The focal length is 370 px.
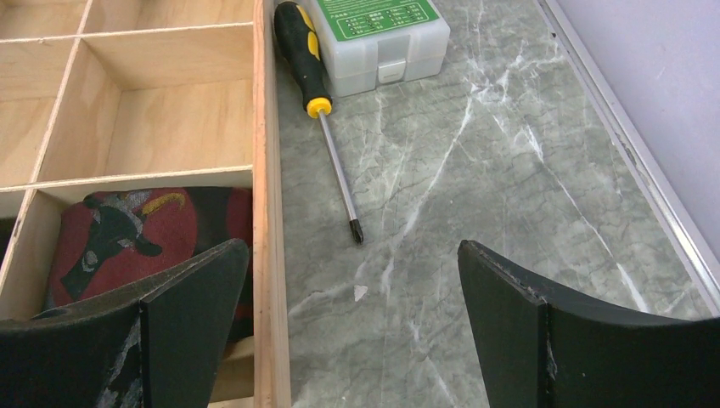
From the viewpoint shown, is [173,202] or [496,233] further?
[496,233]

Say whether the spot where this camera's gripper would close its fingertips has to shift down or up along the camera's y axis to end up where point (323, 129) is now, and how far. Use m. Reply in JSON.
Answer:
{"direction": "up", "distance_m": 0.068}

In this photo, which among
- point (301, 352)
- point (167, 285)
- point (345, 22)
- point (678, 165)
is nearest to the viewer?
point (167, 285)

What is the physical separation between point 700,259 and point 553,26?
0.220m

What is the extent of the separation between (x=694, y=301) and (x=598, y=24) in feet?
0.834

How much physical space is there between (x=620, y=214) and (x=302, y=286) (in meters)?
0.205

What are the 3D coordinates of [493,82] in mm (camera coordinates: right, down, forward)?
(99, -94, 287)

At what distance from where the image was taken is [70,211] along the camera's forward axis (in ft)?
0.554

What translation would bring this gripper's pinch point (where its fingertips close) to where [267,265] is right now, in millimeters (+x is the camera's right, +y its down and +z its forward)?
(-38, 9, 14)

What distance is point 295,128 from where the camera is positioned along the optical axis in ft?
0.854

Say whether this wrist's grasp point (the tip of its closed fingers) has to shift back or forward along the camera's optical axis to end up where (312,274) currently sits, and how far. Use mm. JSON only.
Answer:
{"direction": "forward", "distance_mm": 62}

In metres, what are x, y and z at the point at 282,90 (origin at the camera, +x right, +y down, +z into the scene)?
(-0.063, -0.084, 0.275)

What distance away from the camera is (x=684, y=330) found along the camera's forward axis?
0.044m

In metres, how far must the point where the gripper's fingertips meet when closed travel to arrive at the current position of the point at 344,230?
0.076

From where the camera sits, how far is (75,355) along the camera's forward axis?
0.204ft

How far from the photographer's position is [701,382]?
4.6 centimetres

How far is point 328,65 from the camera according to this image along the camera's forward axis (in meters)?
0.265

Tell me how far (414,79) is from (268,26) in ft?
0.371

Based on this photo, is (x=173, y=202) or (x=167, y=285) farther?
(x=173, y=202)

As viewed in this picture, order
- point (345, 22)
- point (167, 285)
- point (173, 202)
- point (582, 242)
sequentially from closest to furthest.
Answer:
point (167, 285)
point (173, 202)
point (582, 242)
point (345, 22)

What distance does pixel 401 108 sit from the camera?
0.892ft

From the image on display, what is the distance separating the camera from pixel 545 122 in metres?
0.269

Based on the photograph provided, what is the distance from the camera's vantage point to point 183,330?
99 mm

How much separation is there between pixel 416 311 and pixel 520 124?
0.519 ft

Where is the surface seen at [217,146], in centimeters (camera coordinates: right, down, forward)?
(-10.0, -3.7, 24.7)

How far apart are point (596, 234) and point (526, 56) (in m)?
0.158
